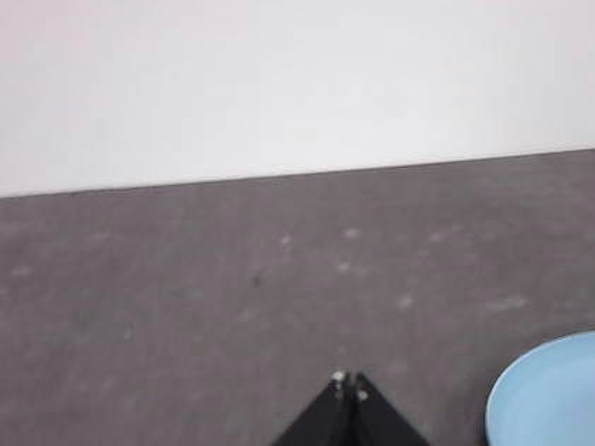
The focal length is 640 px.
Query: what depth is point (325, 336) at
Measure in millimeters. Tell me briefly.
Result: From where the picture was taken, point (325, 336) is about 461 mm away.
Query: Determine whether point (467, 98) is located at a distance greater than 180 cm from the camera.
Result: No.
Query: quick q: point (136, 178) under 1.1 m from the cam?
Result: Yes.
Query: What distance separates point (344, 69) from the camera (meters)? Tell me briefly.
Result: The camera is separated from point (344, 69) by 0.761 m.
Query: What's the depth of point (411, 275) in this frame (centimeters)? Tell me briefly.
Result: The estimated depth of point (411, 275) from the camera is 53.8 cm.
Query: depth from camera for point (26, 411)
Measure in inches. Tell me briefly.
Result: The camera is separated from point (26, 411) by 16.0 in.
